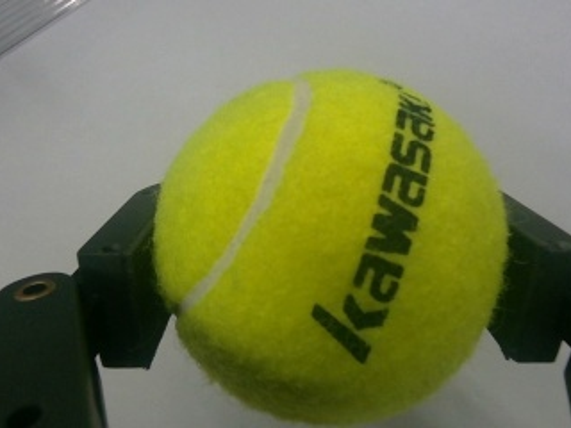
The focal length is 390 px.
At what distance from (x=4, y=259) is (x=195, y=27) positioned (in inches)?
7.17

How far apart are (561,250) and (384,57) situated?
17.8 cm

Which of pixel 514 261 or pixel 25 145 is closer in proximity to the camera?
pixel 514 261

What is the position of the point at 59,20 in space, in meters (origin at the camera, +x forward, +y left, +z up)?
(0.291, 0.170, 0.146)

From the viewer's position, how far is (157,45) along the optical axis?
25.8 centimetres

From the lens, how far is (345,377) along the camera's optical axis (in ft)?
0.20

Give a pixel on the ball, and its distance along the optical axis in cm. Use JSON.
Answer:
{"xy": [329, 241], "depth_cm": 5.6}

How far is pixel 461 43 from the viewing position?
0.22 m

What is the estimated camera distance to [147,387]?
0.502 feet

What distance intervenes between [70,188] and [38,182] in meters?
0.02

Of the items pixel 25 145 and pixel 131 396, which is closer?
pixel 131 396

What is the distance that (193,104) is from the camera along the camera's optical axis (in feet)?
0.74

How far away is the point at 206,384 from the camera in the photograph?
15.0cm

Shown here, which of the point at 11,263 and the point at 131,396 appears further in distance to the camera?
the point at 11,263

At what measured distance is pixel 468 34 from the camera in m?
0.22

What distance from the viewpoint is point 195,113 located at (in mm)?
222

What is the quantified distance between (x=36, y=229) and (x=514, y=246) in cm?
21.3

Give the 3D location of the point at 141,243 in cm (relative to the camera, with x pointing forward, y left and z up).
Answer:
(7.6, 2.8, -0.6)
